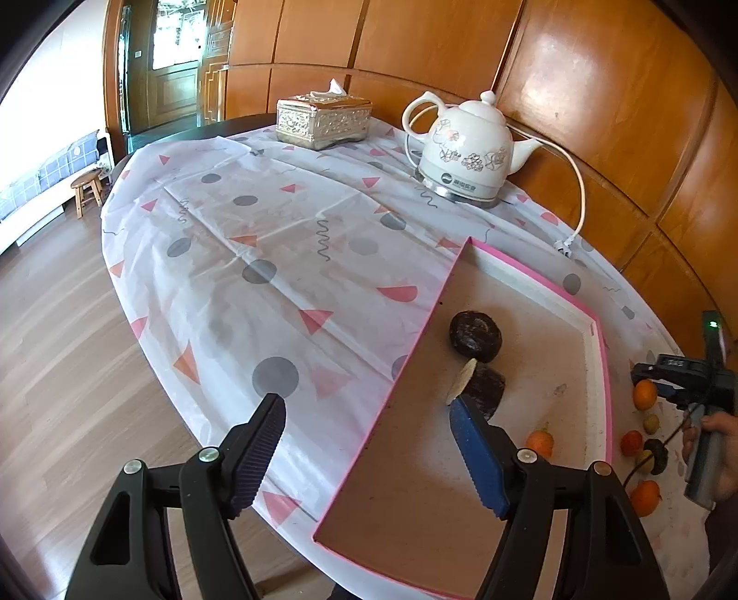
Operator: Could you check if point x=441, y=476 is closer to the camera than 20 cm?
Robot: yes
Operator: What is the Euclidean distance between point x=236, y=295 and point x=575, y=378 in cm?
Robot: 32.8
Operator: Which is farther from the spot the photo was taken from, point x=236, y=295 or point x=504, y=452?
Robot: point x=236, y=295
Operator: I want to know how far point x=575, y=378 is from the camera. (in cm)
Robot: 22.6
